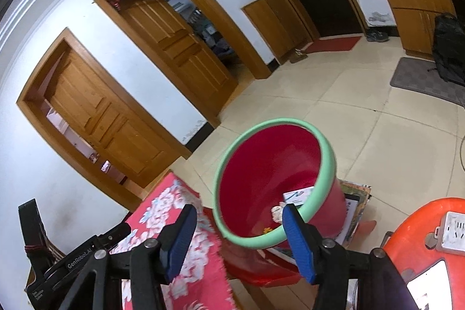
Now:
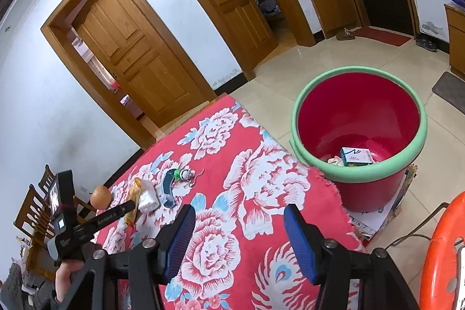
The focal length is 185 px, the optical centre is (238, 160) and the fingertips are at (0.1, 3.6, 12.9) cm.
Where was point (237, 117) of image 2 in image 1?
[173, 198]
